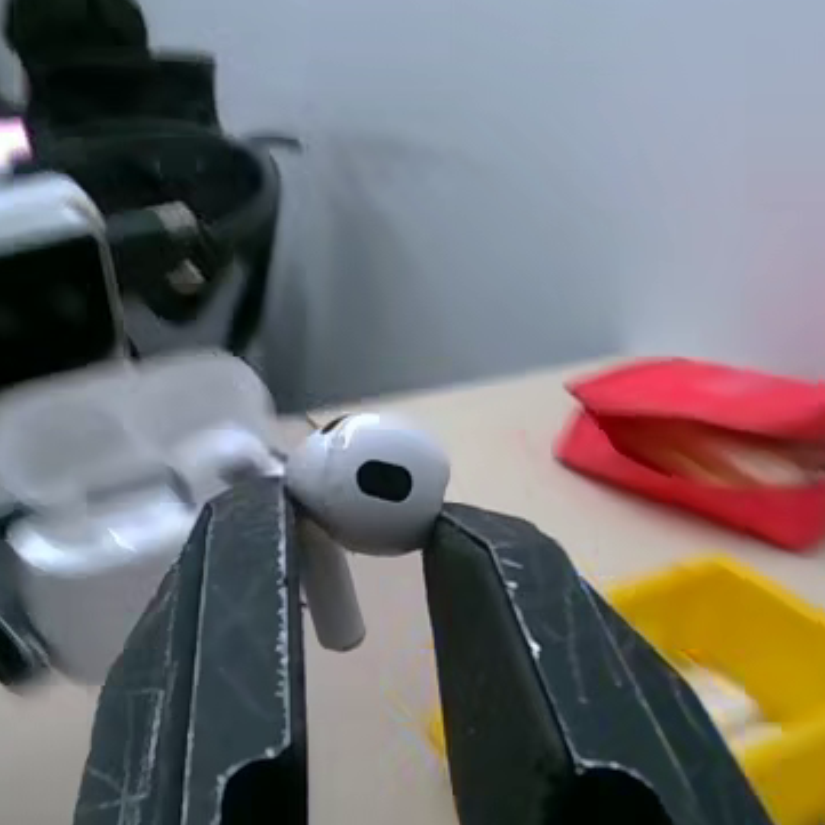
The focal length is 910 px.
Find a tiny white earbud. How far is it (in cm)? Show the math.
Location: (369, 476)
Edges: (323, 430), (428, 535)
Apparent size = √((428 − 323)² + (535 − 430)²) = 148 px
Real size ≈ 1.6 cm
Distance = focal length × real size / apparent size = 910 × 1.6 / 148 = 9.8 cm
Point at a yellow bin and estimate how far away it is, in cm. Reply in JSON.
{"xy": [730, 613], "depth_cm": 43.0}
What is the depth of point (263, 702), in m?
0.062
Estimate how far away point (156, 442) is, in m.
0.213
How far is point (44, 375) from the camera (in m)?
0.225
